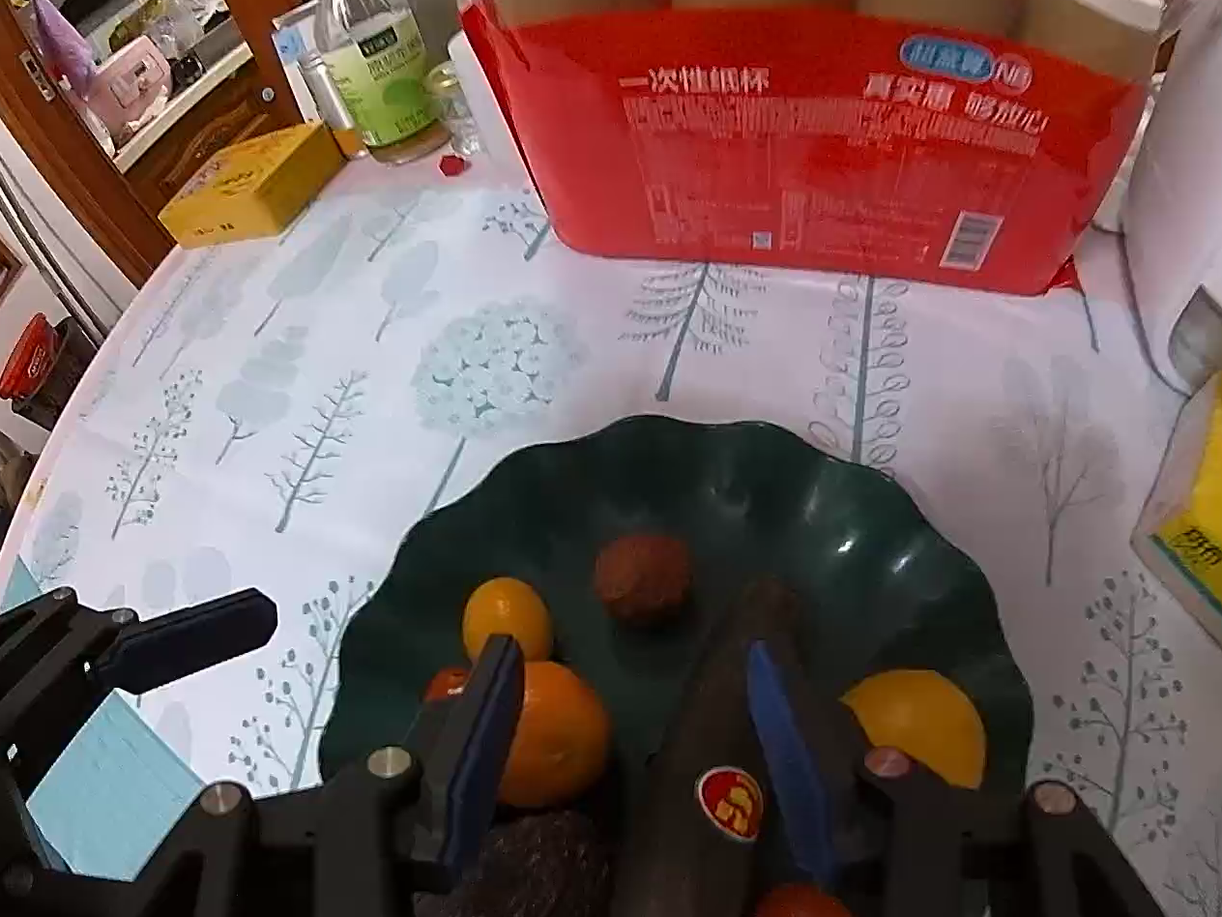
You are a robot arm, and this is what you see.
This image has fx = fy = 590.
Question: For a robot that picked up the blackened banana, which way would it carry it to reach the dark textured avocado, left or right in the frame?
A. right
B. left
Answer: B. left

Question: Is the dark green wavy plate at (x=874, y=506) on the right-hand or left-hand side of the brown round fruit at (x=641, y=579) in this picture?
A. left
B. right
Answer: B. right

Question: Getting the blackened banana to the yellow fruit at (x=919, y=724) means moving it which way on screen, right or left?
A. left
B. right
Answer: B. right

